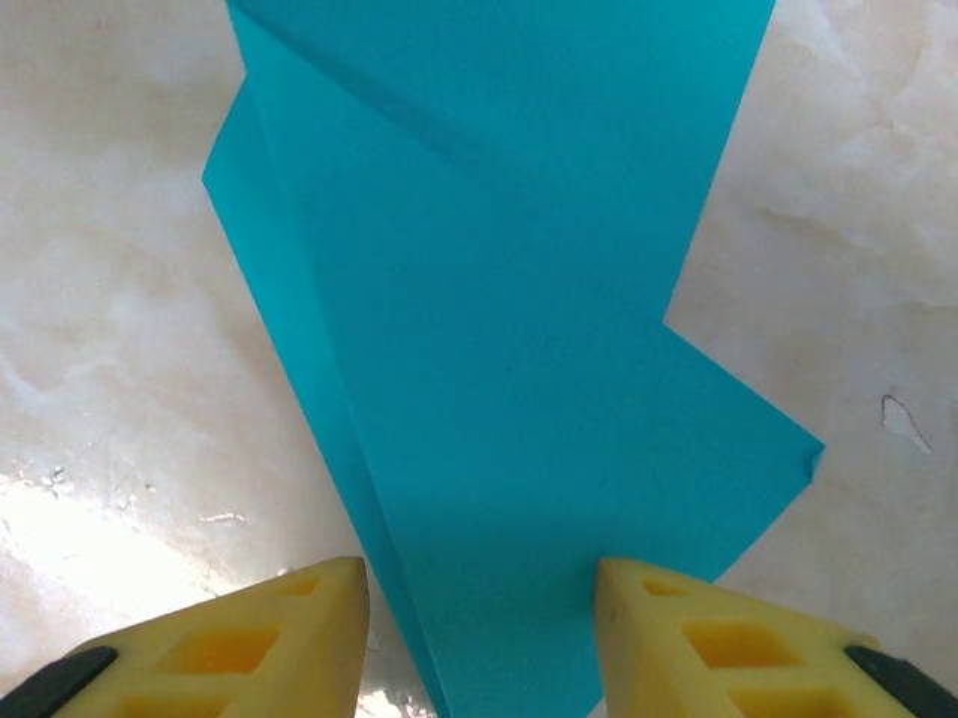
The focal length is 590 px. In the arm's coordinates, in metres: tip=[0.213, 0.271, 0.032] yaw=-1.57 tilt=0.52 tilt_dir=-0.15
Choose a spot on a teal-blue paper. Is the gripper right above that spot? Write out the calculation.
Teal-blue paper: pixel (544, 434)
Spot straight below the gripper: (476, 565)
Error right in the image ≈ 0.013 m
Error up in the image ≈ 0.024 m
Image right, in the arm's axes = (cos(yaw), sin(yaw)) = (cos(-1.57), sin(-1.57)) = (0.001, -1.000)
Image up, in the arm's axes = (-sin(yaw), cos(yaw)) = (1.000, 0.001)
Move = error right × image right + error up × image up = 0.013 × (0.001, -1.000) + 0.024 × (1.000, 0.001) = (0.024, -0.013) m
New position = tip + move = (0.213, 0.271) + (0.024, -0.013) = (0.237, 0.258) m
Length of the move = √(0.024² + (-0.013)²) = 0.027 m
Lined up (within 0.02 m)? 0.027 ≥ 0.02, so no
